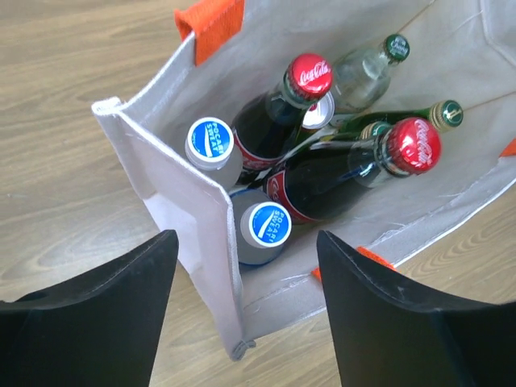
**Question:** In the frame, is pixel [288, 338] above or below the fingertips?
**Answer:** below

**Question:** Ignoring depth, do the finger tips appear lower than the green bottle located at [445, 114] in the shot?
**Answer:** yes

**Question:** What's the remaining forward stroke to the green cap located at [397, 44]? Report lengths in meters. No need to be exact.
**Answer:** 0.23 m

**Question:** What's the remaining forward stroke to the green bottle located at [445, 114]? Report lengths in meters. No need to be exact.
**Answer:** 0.16 m

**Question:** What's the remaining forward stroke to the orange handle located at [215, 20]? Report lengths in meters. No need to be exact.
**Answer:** 0.09 m

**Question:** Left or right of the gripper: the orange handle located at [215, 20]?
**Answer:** left

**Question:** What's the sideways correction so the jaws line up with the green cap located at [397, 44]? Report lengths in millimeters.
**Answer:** 139 mm right

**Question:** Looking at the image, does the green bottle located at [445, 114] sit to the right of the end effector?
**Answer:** yes

